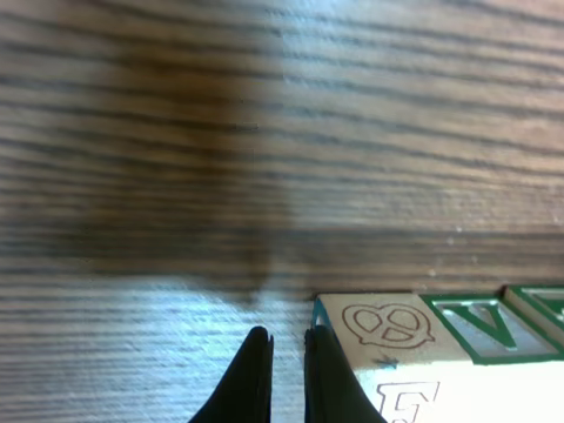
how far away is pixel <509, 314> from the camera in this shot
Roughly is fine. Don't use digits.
four inches
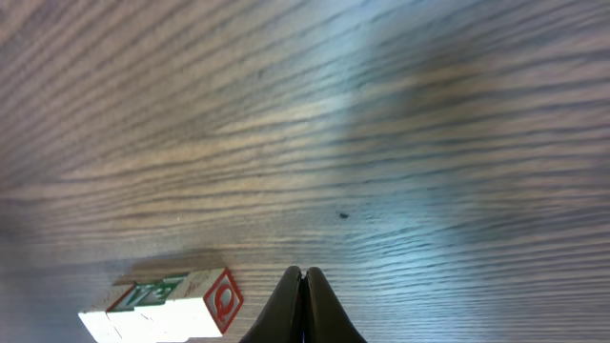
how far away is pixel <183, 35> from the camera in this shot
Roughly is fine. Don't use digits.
six inches
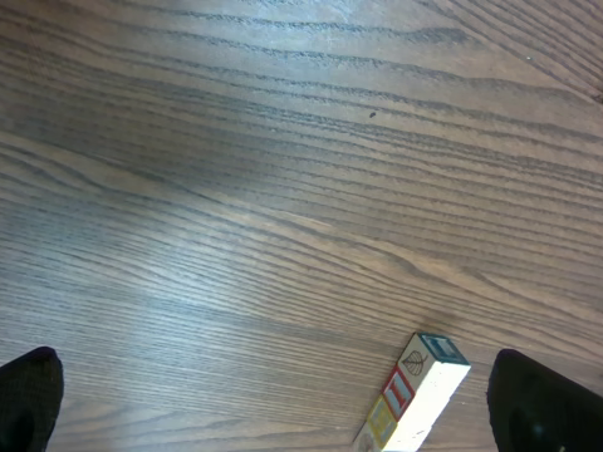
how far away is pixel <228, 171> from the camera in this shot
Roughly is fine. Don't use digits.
eight inches
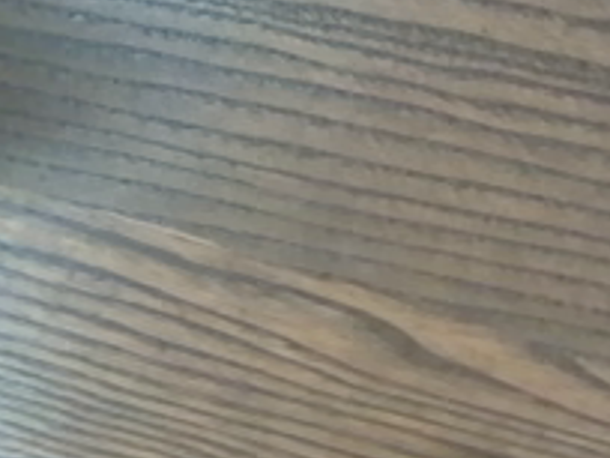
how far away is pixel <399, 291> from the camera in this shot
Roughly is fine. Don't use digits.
eleven inches
